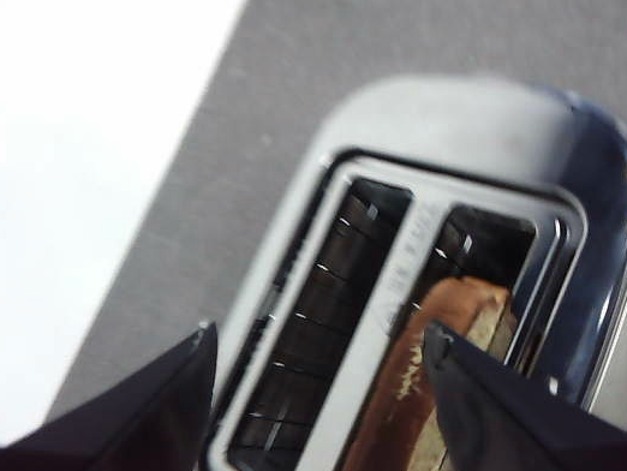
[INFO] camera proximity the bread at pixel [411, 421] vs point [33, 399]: bread at pixel [411, 421]
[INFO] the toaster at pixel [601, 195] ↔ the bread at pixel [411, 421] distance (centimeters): 11.0
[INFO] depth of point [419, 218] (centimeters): 23.6
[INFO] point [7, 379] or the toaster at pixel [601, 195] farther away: point [7, 379]
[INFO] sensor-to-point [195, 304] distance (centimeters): 54.6
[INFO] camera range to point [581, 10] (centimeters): 42.4
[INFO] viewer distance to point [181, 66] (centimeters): 62.7
